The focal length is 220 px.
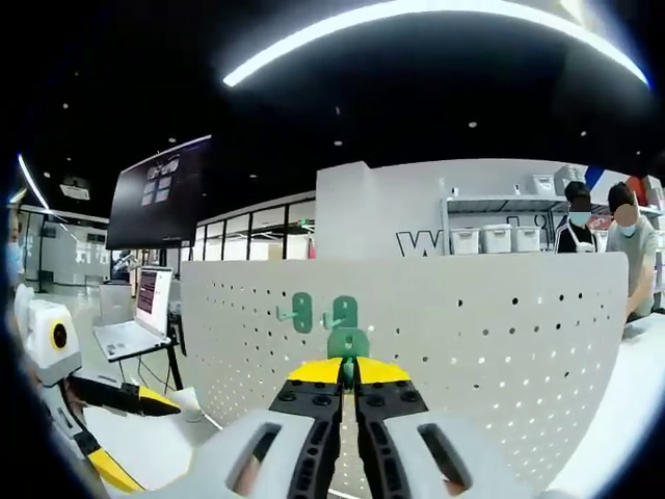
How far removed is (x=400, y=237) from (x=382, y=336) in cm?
261.4

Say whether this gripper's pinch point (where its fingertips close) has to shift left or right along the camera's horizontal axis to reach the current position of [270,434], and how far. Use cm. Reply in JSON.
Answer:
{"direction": "left", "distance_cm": 3.4}

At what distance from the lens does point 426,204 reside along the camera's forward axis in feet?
8.498

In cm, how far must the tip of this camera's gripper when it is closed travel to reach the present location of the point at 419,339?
7.3

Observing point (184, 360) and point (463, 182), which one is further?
point (463, 182)

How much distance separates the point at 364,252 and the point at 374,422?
8.961 ft

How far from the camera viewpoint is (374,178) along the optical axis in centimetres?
290.2

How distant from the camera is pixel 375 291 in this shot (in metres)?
0.195

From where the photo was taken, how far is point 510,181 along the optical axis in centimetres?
210.1

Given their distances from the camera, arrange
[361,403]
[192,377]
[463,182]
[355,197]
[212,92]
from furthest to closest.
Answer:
[355,197] → [463,182] → [212,92] → [192,377] → [361,403]

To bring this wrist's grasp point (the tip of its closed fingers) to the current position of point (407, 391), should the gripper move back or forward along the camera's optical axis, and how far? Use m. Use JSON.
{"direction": "back", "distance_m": 0.058}

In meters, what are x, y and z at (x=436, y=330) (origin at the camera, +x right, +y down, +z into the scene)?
(0.078, 0.064, 0.169)

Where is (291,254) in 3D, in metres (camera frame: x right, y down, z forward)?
(-0.987, -0.026, 3.968)

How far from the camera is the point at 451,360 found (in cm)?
16.0

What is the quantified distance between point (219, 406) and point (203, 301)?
0.720ft

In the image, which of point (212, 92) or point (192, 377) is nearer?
point (192, 377)

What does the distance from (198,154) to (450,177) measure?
2.740 meters

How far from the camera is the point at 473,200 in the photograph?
6.148 feet

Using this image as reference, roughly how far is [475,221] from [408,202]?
0.886m

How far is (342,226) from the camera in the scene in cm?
290.1

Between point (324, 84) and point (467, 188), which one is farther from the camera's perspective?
point (467, 188)

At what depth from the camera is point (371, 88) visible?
174.0 cm

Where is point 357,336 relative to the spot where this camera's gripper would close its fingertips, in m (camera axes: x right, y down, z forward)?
(-0.003, -0.006, 0.001)

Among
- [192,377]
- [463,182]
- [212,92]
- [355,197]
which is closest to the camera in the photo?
[192,377]

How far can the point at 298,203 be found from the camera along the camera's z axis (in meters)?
3.985

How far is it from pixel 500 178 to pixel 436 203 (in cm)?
96.3

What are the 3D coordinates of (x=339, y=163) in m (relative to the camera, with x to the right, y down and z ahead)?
(-0.089, -1.375, 3.097)
